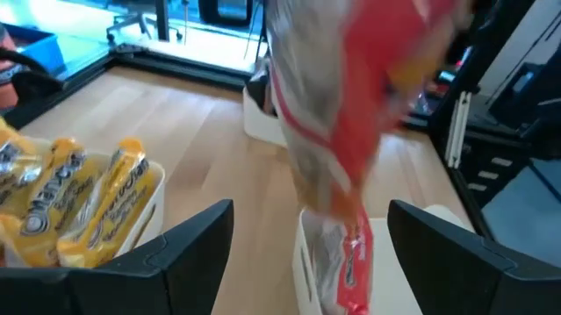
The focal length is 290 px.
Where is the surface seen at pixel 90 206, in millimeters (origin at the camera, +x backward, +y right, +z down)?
(-233, -156, 41)

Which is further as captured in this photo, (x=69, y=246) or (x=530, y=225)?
(x=530, y=225)

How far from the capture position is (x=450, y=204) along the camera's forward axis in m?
0.478

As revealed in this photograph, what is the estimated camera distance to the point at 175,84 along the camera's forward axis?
24.29 inches

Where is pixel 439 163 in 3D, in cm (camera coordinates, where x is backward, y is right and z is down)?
(-56.7, 32.0, 1.2)

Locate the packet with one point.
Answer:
[352, 104]

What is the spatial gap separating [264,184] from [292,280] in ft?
0.508

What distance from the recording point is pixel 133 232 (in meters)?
0.252

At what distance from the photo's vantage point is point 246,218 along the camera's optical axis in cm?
38.4

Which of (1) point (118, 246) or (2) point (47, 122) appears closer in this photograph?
(1) point (118, 246)

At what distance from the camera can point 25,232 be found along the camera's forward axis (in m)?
0.213

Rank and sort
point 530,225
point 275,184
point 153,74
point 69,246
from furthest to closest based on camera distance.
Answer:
1. point 530,225
2. point 153,74
3. point 275,184
4. point 69,246

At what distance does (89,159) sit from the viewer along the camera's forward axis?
29.0cm

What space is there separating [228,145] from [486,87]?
364.2 cm

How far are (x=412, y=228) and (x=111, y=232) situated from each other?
245 millimetres

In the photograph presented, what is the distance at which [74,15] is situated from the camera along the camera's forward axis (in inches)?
117.55

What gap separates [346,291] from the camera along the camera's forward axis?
0.699 feet

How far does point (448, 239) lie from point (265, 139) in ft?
1.474
